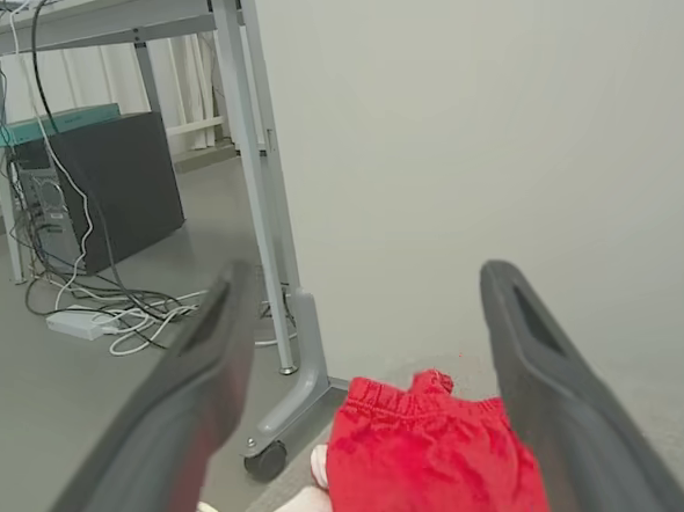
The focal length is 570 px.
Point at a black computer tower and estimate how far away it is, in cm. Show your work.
Pixel: (114, 152)
Opposite edges: (85, 125), (114, 260)
Size in pixels = √((114 − 85)² + (260 − 125)²) = 138 px
Real size ≈ 42.1 cm
Distance = focal length × real size / size in pixels = 570 × 42.1 / 138 = 173.9 cm
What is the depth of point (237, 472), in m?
0.89
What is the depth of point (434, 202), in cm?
75.7
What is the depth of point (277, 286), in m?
1.10
